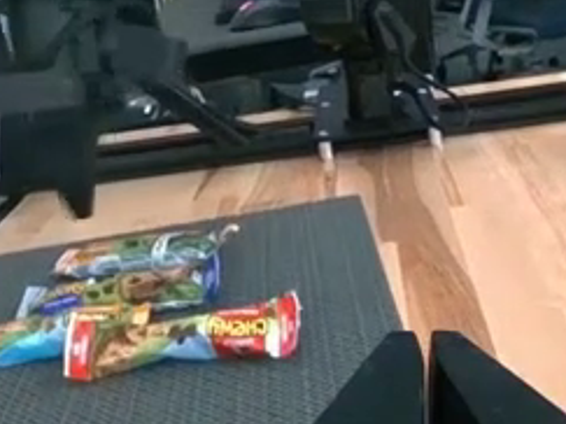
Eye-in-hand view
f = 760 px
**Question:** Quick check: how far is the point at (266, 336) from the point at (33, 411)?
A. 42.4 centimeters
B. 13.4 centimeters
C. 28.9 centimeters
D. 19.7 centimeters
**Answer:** B. 13.4 centimeters

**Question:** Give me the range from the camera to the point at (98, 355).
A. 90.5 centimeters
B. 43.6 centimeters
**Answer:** B. 43.6 centimeters

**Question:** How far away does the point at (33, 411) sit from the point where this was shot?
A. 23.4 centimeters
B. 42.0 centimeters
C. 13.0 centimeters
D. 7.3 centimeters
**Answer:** B. 42.0 centimeters

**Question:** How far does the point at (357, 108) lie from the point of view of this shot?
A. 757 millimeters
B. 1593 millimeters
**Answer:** A. 757 millimeters

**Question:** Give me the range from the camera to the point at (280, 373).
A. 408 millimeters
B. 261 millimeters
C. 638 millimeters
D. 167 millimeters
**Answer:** A. 408 millimeters

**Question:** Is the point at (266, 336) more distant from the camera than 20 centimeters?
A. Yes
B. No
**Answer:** A. Yes

